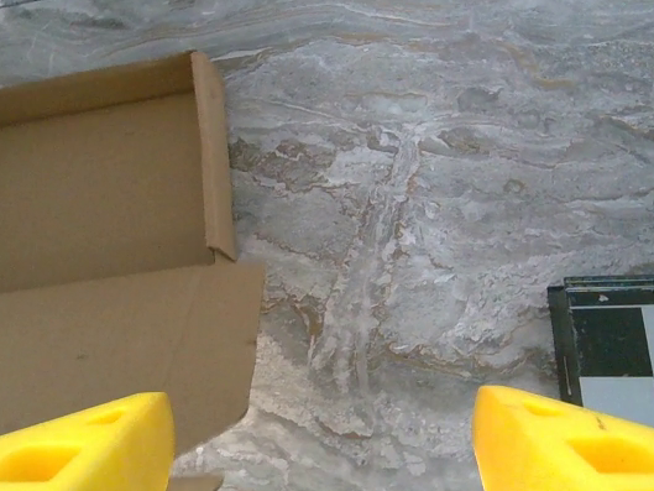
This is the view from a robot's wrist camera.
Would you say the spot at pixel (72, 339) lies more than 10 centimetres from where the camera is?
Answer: yep
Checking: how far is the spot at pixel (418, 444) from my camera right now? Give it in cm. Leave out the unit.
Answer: 32.6
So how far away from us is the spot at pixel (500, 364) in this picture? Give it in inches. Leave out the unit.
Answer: 13.0
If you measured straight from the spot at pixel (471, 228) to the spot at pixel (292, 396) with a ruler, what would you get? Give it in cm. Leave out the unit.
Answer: 17.8
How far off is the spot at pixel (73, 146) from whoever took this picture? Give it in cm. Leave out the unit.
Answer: 41.8
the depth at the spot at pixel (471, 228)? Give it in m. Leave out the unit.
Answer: 0.356
